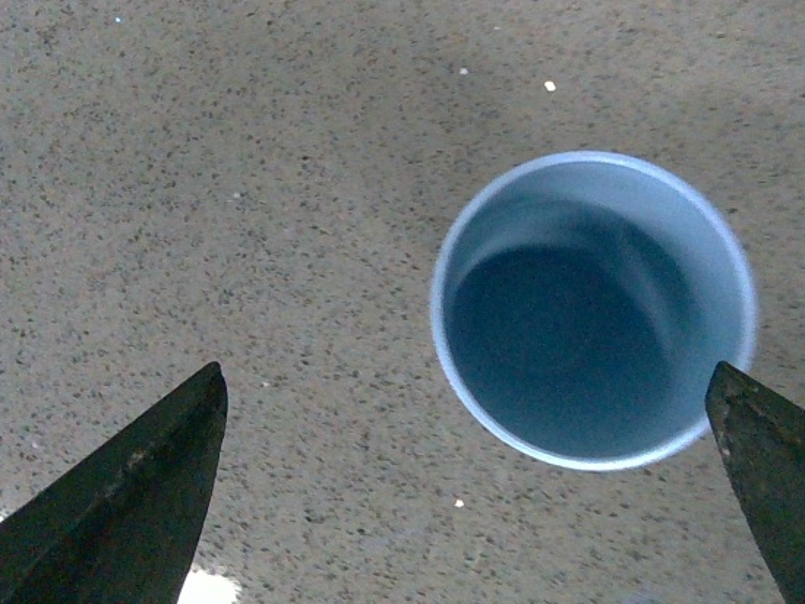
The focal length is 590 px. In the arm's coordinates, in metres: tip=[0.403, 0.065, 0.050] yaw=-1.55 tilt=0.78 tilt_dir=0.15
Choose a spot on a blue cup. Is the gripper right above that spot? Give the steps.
Blue cup: pixel (593, 296)
Where the gripper would land: (460, 392)
Error right in the picture ≈ 0.052 m
Error up in the picture ≈ 0.042 m
Picture right, in the arm's axes = (cos(yaw), sin(yaw)) = (cos(-1.55), sin(-1.55)) = (0.021, -1.000)
Picture up, in the arm's axes = (-sin(yaw), cos(yaw)) = (1.000, 0.021)
Move = error right · picture right + error up · picture up = 0.052 · (0.021, -1.000) + 0.042 · (1.000, 0.021) = (0.043, -0.051) m
New position = tip + move = (0.403, 0.065) + (0.043, -0.051) = (0.446, 0.014) m
Distance to move = √(0.043² + (-0.051)²) = 0.067 m
Lined up (within 0.02 m)? 0.067 ≥ 0.02, so no
